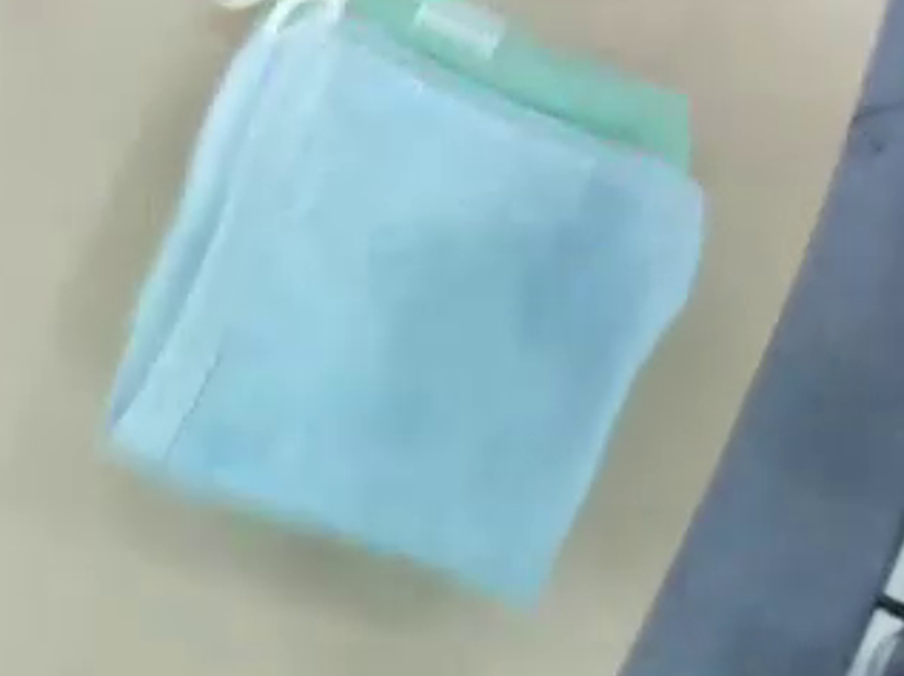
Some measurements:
Judging by the image, how wide do you think the towel at (414, 286) is? (Unit: millimetres) No need to be exact. 174 mm
